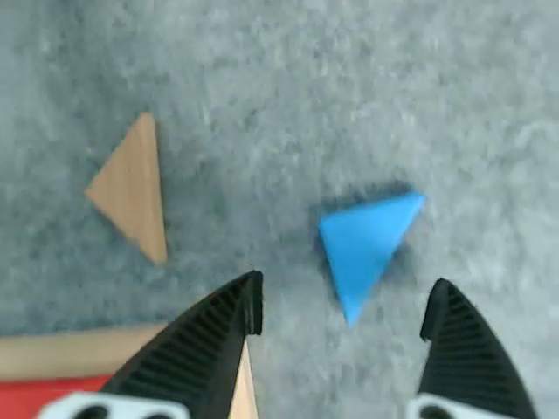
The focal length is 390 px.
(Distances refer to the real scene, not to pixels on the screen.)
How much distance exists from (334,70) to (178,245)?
81mm

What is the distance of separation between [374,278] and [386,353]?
1.18 inches

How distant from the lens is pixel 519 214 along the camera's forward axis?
0.410 ft

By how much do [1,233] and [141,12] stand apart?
0.098m

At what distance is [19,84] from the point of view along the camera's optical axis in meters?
0.144

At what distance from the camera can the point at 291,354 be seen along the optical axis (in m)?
0.139

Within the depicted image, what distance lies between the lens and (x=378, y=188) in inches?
5.13

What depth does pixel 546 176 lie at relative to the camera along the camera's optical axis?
4.84 inches

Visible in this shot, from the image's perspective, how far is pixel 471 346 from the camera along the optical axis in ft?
0.294

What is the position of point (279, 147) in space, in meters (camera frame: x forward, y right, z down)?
(0.134, -0.003, -0.021)

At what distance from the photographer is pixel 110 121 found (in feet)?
0.463

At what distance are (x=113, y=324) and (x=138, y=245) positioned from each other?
37 mm

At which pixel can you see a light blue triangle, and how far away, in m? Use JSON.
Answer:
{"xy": [368, 241], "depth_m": 0.123}

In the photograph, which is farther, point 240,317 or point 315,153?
point 315,153

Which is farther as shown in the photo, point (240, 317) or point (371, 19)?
point (371, 19)

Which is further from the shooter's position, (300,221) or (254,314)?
(300,221)

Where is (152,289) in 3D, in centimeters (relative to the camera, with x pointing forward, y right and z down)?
(14.4, -5.0, 2.9)

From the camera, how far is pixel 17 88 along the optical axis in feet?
0.474
